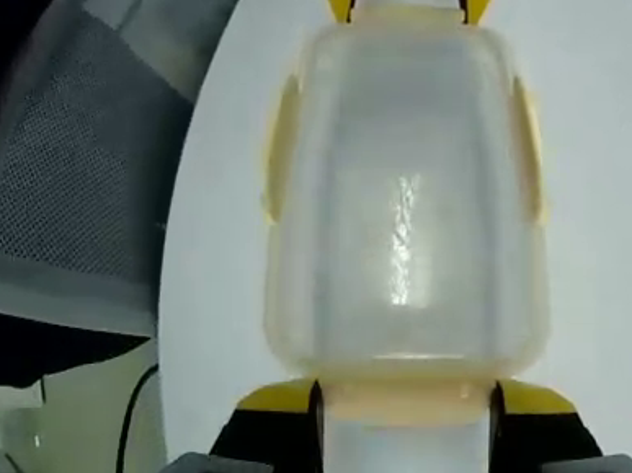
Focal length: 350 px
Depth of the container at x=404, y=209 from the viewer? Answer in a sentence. In this image, the depth of the container at x=404, y=209 is roughly 18.0 cm.
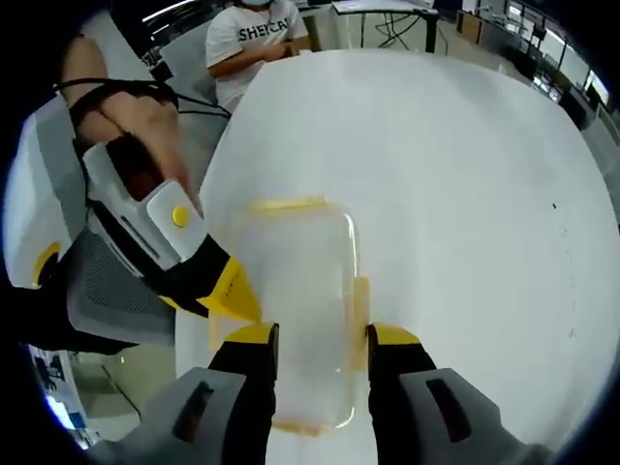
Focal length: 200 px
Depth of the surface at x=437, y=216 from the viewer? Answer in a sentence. In this image, the depth of the surface at x=437, y=216 is roughly 20.2 cm.
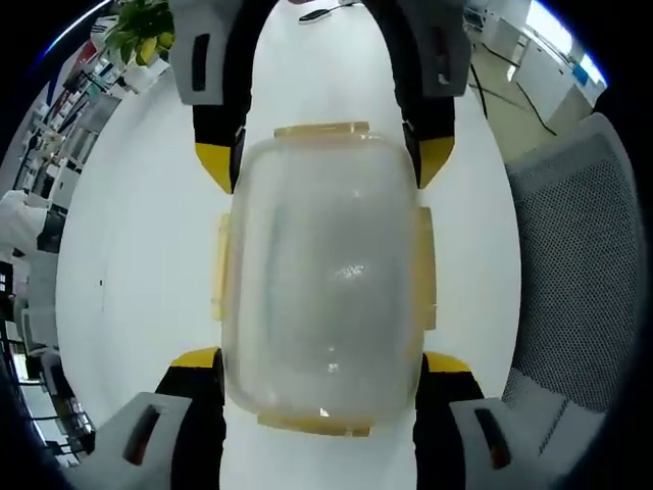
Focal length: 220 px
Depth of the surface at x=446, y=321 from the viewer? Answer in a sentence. In this image, the depth of the surface at x=446, y=321 is roughly 15.5 cm.
